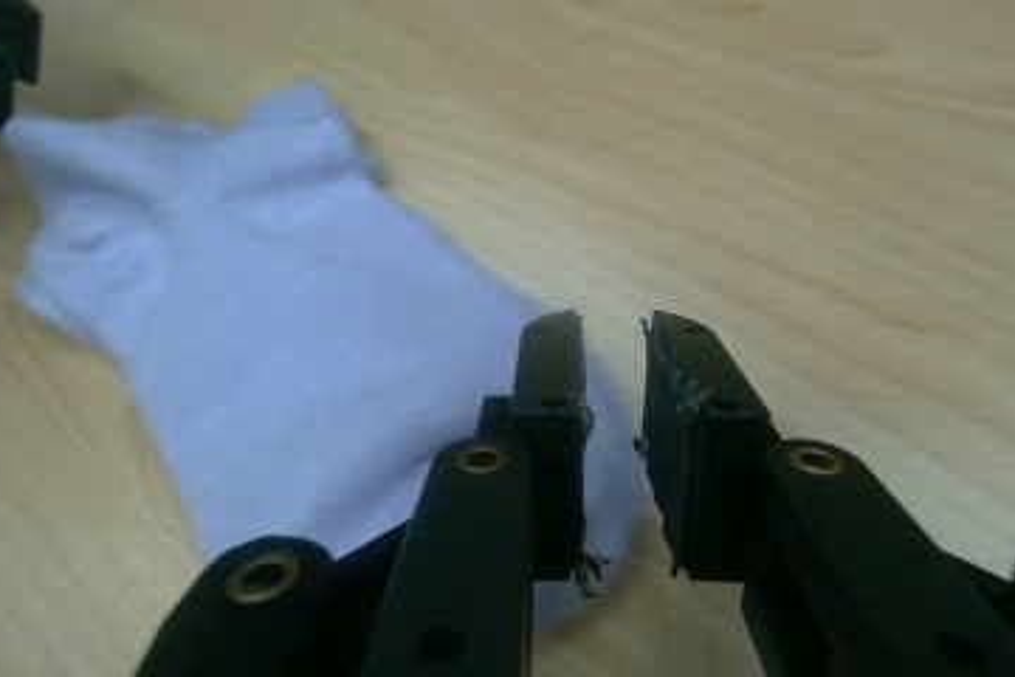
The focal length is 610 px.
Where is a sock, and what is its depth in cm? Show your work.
Location: (305, 331)
Edge pixels: (136, 393), (368, 158)
Span in the image = √((368 - 136)² + (393 - 158)²) = 330 px
Physical span ≈ 8.6 cm
Depth = focal length × physical span / span in the image = 610 × 8.6 / 330 = 15.9 cm
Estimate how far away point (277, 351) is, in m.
0.14
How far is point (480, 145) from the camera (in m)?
0.19
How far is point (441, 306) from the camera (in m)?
0.15
